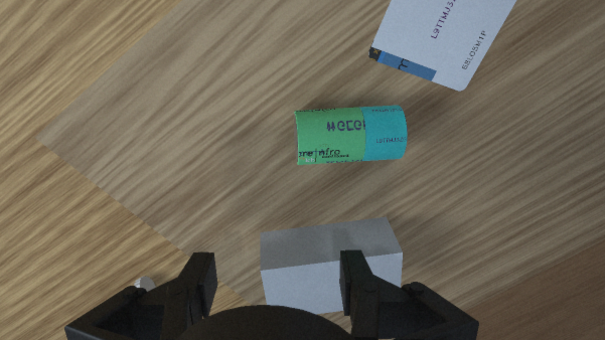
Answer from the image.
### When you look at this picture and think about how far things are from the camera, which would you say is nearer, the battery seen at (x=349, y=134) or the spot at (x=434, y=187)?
the battery seen at (x=349, y=134)

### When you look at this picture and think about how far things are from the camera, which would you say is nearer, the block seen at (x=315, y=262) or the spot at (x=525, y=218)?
the block seen at (x=315, y=262)

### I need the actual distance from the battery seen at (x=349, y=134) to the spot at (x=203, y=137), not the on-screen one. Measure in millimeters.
74mm

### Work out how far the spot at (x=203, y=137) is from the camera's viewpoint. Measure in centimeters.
19cm

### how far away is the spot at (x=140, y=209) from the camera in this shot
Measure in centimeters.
21cm

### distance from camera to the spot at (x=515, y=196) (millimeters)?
233mm

